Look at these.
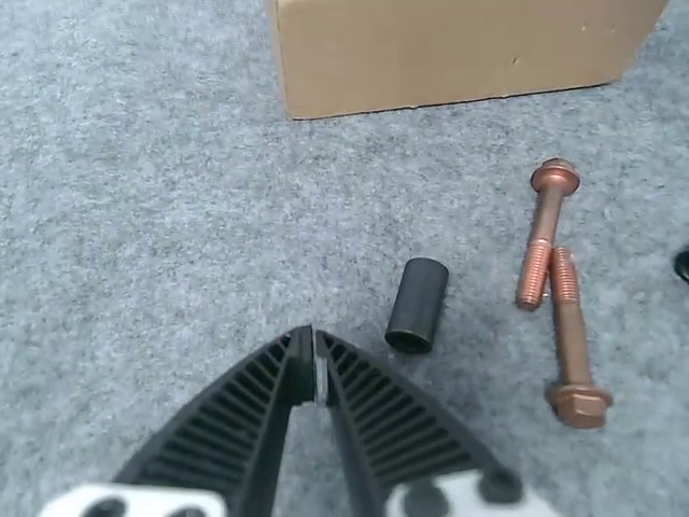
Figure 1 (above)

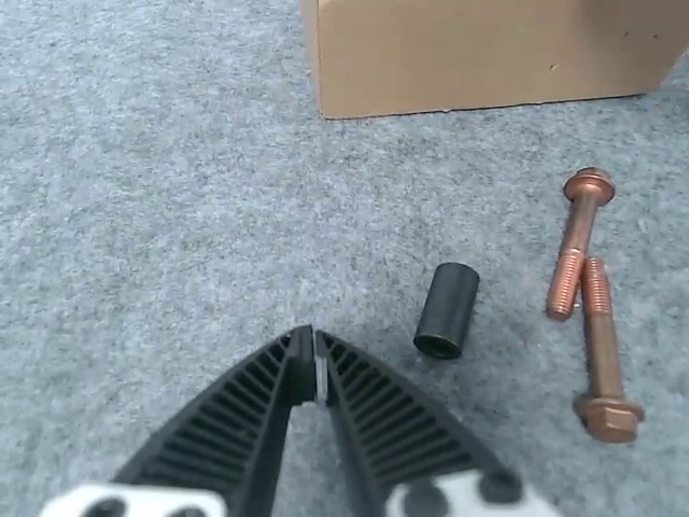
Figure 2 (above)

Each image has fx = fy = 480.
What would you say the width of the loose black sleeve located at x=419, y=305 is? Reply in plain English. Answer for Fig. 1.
My estimate is 1.7 centimetres.
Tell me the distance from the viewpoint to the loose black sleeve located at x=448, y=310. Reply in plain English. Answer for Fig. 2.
Its depth is about 18.0 centimetres.
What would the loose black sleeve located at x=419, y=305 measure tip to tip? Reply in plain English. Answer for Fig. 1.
Maybe 3.8 centimetres.
